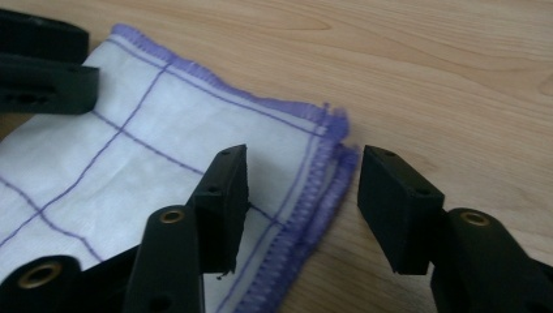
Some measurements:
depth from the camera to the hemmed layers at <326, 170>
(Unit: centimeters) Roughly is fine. 11 centimeters
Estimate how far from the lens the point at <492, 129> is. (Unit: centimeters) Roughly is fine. 12 centimeters
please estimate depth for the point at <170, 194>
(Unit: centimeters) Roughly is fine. 10 centimeters
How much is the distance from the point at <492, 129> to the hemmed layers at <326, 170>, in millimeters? 72 millimeters
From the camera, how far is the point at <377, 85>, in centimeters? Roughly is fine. 13 centimeters
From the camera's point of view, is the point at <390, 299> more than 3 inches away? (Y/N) Y
